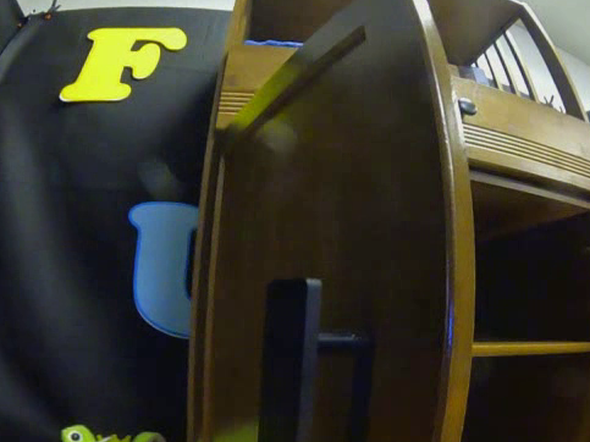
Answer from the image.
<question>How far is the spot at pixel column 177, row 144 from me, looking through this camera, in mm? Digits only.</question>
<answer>813</answer>
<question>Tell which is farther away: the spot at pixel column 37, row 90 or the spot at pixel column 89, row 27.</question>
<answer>spot at pixel column 89, row 27</answer>
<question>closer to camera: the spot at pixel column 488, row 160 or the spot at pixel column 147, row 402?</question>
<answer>spot at pixel column 488, row 160</answer>
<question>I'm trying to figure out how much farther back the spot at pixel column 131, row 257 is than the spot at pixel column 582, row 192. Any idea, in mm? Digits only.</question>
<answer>335</answer>
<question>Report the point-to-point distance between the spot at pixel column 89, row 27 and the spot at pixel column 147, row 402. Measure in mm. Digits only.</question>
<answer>1099</answer>
